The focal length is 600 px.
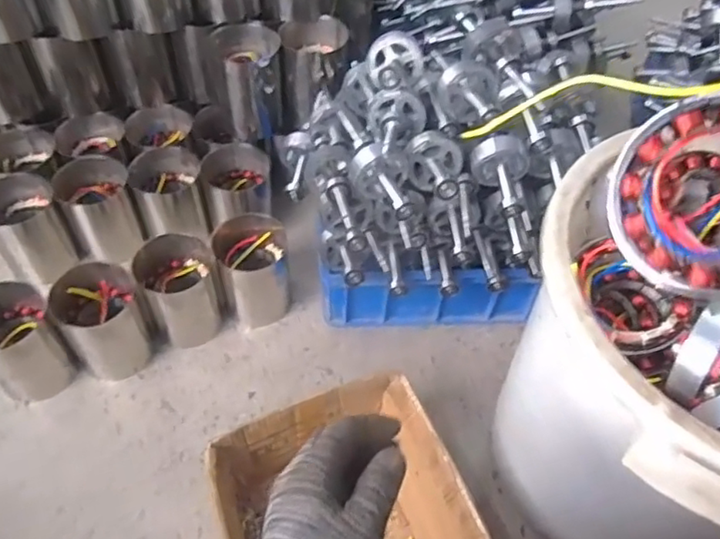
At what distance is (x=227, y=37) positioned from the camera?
1.01 m

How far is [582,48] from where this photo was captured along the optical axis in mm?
1086

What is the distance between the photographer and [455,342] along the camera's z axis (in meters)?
1.05

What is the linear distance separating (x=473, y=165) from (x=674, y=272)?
469 millimetres

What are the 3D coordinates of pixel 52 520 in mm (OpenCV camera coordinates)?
(-427, 348, 837)

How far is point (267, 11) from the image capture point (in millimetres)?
1068

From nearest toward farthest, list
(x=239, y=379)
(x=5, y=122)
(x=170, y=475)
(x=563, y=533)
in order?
(x=563, y=533) → (x=170, y=475) → (x=239, y=379) → (x=5, y=122)

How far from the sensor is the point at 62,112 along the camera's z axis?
43.55 inches

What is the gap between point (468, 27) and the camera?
2.857 ft

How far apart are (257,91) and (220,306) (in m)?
0.38

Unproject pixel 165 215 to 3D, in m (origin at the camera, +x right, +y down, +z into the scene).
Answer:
(-0.342, -0.095, 1.060)

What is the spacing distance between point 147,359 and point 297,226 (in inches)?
14.09

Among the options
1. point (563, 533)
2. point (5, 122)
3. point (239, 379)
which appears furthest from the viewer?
point (5, 122)

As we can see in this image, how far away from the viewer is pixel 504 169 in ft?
2.71

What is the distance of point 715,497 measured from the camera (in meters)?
0.45

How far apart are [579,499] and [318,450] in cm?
45.3

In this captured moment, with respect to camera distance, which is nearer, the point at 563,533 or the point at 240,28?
the point at 563,533

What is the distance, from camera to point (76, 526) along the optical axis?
0.83 metres

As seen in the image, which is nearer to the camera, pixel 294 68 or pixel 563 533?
pixel 563 533

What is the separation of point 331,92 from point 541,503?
73.4cm

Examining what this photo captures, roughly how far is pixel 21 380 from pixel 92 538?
254 mm

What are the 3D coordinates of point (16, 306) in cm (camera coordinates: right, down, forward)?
(-52.6, 5.6, 92.5)

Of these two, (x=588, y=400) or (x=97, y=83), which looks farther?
(x=97, y=83)
